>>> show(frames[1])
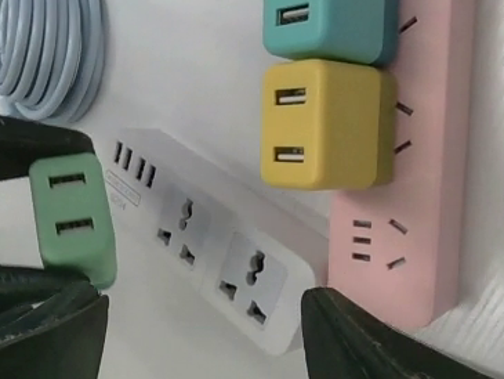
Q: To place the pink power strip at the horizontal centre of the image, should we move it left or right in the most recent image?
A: Left
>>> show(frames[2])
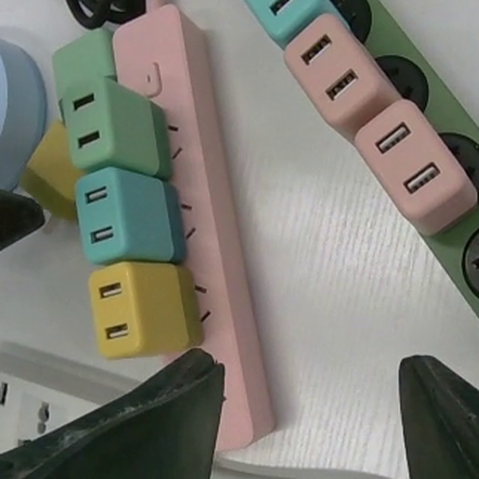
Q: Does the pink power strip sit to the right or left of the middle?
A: Left
